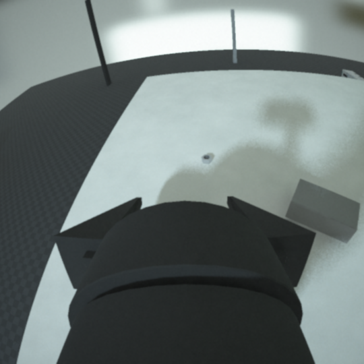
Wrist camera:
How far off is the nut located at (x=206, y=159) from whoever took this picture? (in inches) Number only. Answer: 8.8
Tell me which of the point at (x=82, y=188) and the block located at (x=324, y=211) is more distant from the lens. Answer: point at (x=82, y=188)
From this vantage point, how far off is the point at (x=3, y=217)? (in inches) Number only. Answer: 47.9
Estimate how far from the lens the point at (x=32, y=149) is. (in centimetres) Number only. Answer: 184.5
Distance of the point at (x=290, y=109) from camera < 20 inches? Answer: Yes.
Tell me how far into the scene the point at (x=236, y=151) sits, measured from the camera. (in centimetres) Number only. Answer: 23.4
